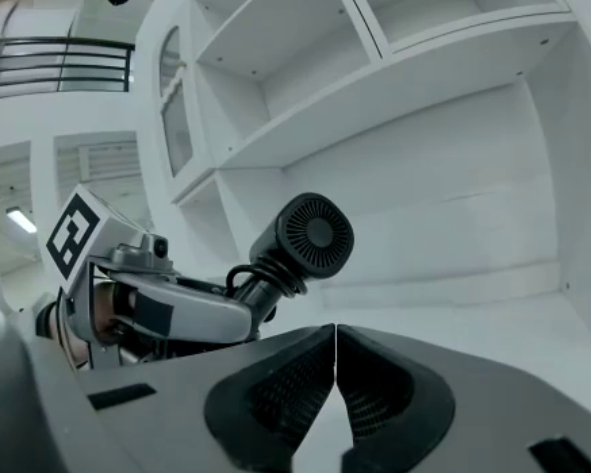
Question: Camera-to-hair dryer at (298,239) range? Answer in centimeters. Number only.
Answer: 15.6

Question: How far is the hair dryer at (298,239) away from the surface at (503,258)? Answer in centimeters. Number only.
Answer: 49.8

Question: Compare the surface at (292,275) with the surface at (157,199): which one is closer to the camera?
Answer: surface at (292,275)

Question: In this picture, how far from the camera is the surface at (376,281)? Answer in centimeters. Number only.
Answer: 54.4

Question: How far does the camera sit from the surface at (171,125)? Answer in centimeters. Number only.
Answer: 56.5

